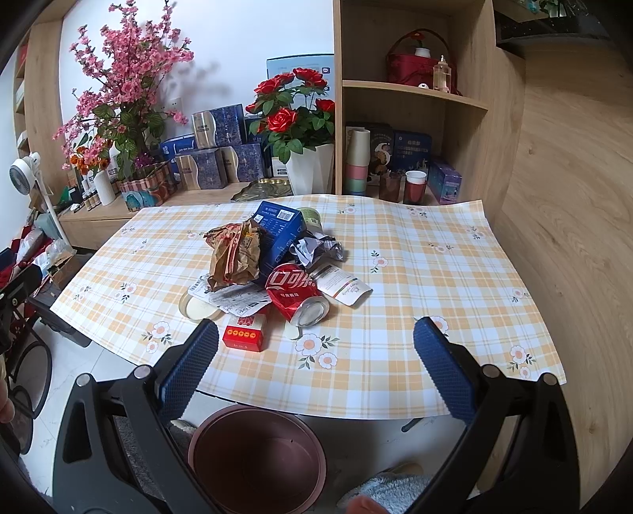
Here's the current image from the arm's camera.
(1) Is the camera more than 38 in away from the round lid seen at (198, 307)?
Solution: No.
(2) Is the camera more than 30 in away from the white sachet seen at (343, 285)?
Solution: No.
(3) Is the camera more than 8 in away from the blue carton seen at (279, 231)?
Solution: Yes.
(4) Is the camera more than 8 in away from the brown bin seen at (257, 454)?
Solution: Yes.
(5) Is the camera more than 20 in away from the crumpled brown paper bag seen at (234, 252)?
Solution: No.
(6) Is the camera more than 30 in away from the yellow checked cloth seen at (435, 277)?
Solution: No.
